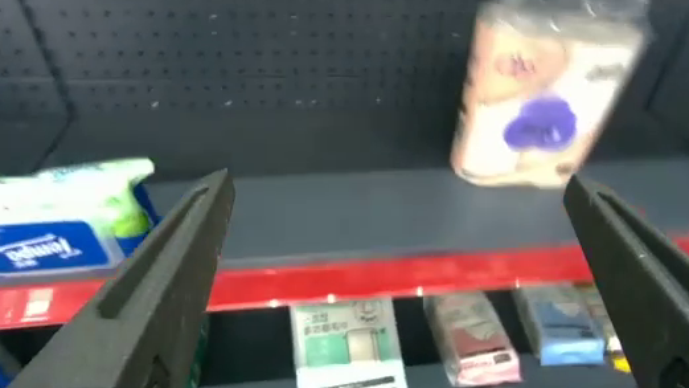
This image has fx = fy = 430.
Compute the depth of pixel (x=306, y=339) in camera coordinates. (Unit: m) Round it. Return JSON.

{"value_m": 0.70}

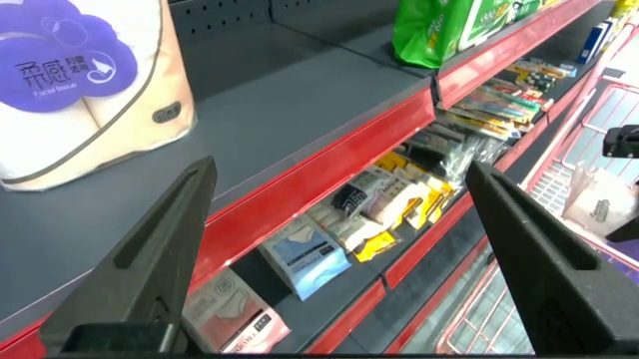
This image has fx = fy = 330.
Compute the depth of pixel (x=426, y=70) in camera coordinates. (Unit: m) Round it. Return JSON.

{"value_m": 0.38}

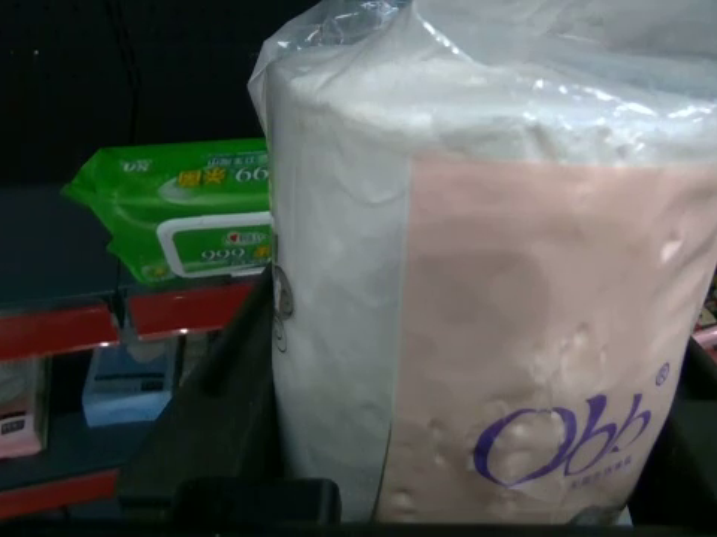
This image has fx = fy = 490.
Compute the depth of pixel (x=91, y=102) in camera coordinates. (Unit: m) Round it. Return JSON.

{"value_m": 0.55}

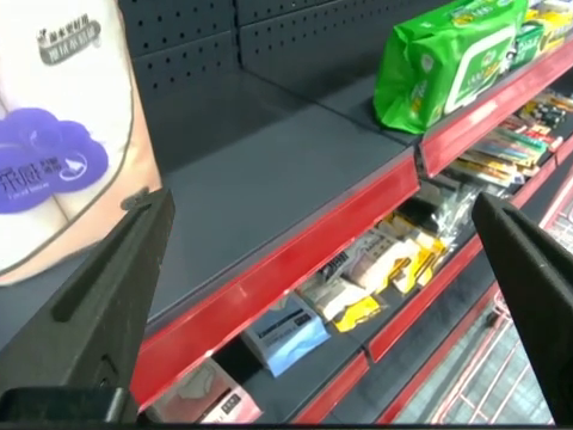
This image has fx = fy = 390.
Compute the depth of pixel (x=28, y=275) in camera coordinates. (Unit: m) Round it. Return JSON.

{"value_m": 0.29}

